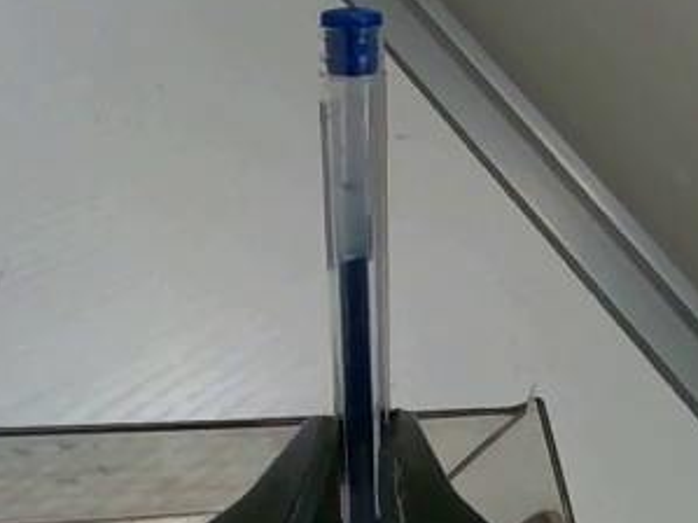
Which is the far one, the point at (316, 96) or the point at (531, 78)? point at (531, 78)
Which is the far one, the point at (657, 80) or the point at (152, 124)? point at (657, 80)
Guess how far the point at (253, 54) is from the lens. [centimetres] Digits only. 33.2
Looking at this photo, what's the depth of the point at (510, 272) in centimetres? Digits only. 31.6
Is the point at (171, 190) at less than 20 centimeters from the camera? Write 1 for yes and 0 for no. 0
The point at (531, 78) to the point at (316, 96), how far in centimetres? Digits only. 11.1
